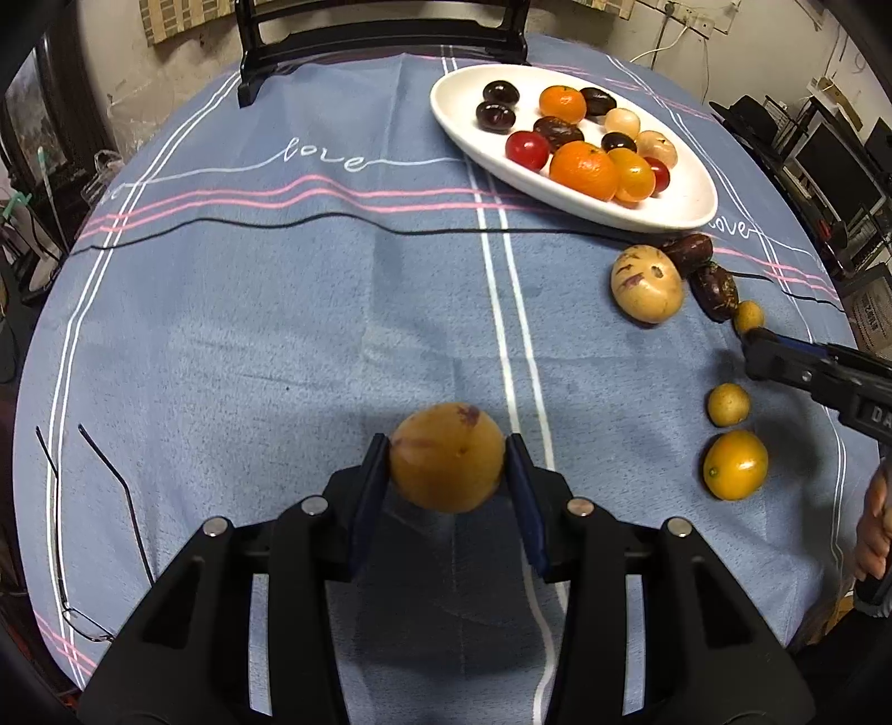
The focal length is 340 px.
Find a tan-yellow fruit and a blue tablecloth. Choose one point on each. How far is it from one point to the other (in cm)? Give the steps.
Tan-yellow fruit: pixel (446, 457), depth: about 10.4 cm
Blue tablecloth: pixel (278, 312), depth: about 15.6 cm
Gap across the image: about 9.9 cm
Depth gap = 15.6 - 10.4 = 5.2 cm
Straight-line distance = sqrt(gap across the image^2 + depth gap^2) = sqrt(9.9^2 + 5.2^2) = 11.2 cm
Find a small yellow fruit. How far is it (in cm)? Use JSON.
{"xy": [728, 404], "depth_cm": 14.1}
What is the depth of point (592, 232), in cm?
20.0
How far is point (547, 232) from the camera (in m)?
0.196
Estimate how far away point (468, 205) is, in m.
0.199
